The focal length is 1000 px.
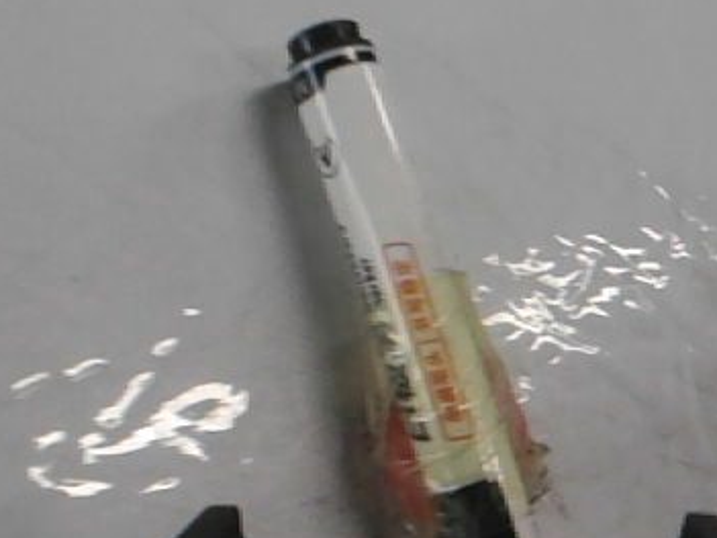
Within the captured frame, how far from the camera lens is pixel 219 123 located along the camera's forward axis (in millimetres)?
172

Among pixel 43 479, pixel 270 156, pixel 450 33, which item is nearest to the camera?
pixel 43 479

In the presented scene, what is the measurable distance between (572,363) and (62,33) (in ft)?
0.369

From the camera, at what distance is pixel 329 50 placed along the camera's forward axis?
0.529ft

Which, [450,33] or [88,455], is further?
[450,33]

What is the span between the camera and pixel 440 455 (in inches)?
6.20

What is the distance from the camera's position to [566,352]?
0.666ft

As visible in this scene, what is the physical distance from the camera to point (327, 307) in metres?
0.178

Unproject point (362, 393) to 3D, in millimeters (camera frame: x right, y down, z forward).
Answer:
(1, 22, 179)

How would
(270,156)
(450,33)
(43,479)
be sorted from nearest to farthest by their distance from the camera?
1. (43,479)
2. (270,156)
3. (450,33)

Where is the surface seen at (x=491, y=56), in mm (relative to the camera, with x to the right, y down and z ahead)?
(27, -43, 202)

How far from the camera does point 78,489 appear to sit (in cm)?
15.5

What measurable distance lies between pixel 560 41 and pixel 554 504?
0.096 meters

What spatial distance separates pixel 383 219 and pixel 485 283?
42 millimetres

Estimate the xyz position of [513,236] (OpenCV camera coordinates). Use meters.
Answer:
(0.031, -0.007, 0.200)

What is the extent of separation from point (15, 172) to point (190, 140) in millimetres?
27

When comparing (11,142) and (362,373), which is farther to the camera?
(362,373)

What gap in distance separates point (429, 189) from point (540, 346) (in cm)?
3.9

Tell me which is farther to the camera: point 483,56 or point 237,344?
point 483,56

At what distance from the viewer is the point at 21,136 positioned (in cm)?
15.7

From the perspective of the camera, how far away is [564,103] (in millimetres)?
210

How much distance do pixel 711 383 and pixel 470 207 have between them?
7.5cm

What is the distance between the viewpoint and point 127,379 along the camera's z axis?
16.0 cm
